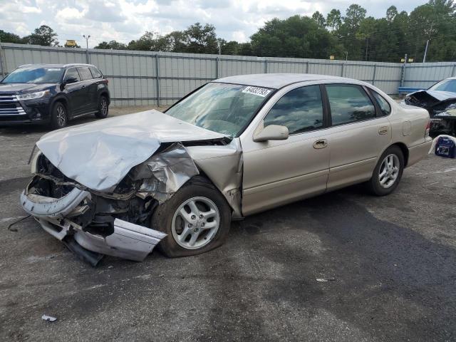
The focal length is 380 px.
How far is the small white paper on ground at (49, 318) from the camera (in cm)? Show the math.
Edges: (41, 316), (56, 320)
Real size ≈ 10.4 cm
Apparent size = sqrt((56 - 41)^2 + (320 - 316)^2) = 16 px
Distance from the camera = focal length * real size / apparent size = 380 * 10.4 / 16 = 247.0 cm
